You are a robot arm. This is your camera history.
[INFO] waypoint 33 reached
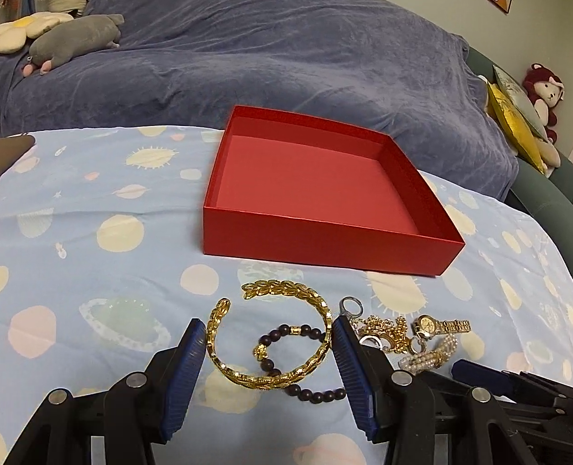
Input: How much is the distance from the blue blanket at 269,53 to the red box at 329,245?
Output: 40.2 inches
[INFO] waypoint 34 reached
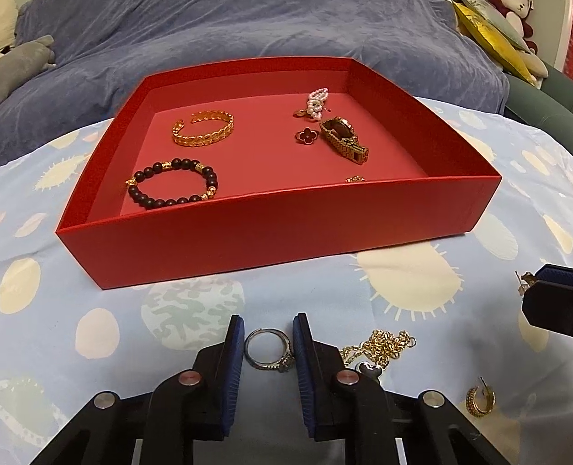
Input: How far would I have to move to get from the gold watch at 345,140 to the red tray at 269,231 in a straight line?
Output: 5.2 inches
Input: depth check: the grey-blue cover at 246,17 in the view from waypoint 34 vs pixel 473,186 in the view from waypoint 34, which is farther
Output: The grey-blue cover at 246,17 in the view from waypoint 34
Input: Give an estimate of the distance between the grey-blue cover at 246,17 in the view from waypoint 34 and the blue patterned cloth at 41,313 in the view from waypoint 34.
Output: 42.2 inches
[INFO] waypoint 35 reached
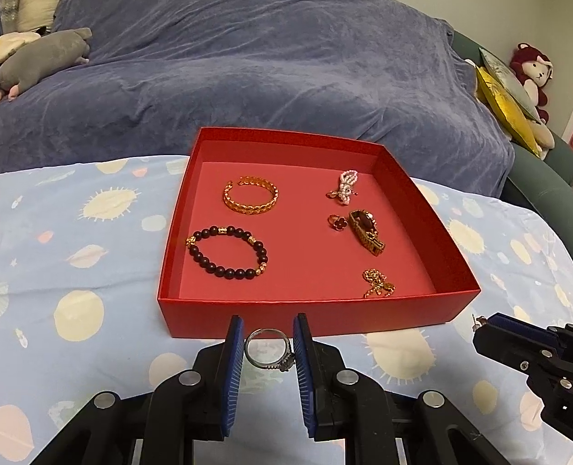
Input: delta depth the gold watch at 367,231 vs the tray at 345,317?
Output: 4.2 inches
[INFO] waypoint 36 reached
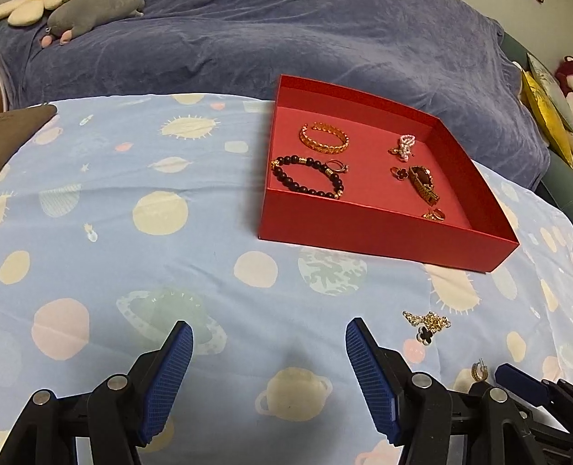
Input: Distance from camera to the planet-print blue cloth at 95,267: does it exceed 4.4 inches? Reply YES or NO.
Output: YES
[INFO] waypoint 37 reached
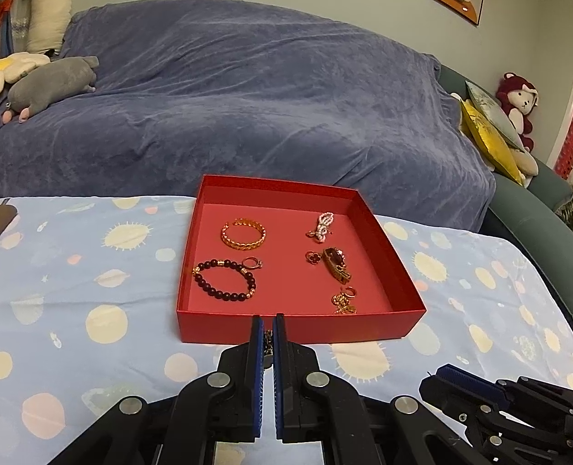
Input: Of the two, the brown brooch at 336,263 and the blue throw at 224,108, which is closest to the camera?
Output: The brown brooch
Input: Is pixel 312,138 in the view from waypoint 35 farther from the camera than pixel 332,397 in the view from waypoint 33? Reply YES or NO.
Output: YES
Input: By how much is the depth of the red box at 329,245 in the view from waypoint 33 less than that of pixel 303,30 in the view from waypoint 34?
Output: 18.0 inches
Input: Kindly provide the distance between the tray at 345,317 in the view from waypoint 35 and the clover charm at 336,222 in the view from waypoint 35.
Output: 4.9 inches
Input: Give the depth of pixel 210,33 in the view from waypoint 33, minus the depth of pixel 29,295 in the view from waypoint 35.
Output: 30.1 inches
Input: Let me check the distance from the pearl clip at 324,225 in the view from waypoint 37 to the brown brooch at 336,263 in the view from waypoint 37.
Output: 2.8 inches
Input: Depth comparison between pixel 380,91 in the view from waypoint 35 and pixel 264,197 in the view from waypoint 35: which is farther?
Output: Pixel 380,91 in the view from waypoint 35
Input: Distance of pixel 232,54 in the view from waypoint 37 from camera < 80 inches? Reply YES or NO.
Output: YES
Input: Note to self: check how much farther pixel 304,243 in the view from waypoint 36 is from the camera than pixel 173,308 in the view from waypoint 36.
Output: 2.0 inches
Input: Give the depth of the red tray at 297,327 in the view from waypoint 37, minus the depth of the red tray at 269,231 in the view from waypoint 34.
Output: 4.4 inches
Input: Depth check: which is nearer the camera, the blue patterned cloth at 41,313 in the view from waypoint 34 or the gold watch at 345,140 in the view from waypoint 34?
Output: The blue patterned cloth
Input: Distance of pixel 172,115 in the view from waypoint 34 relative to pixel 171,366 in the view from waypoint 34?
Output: 10.4 inches
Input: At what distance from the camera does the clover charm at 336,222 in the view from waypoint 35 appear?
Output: 11.2 inches
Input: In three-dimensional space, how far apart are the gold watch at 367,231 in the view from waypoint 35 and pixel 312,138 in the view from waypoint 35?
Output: 5.5 inches
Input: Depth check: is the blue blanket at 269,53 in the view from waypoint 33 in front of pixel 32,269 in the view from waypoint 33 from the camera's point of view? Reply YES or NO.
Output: NO
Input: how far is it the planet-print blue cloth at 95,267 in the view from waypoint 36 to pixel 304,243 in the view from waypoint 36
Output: 6.1 inches
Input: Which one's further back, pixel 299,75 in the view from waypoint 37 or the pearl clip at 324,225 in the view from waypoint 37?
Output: Pixel 299,75 in the view from waypoint 37
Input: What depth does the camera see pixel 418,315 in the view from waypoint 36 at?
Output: 7.6 inches
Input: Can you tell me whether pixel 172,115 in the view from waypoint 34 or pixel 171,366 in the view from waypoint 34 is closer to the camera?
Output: Pixel 171,366 in the view from waypoint 34
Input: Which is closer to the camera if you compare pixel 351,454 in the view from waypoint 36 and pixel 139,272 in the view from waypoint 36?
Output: Pixel 351,454 in the view from waypoint 36
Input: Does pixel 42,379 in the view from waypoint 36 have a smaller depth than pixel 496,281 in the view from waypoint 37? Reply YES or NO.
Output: YES
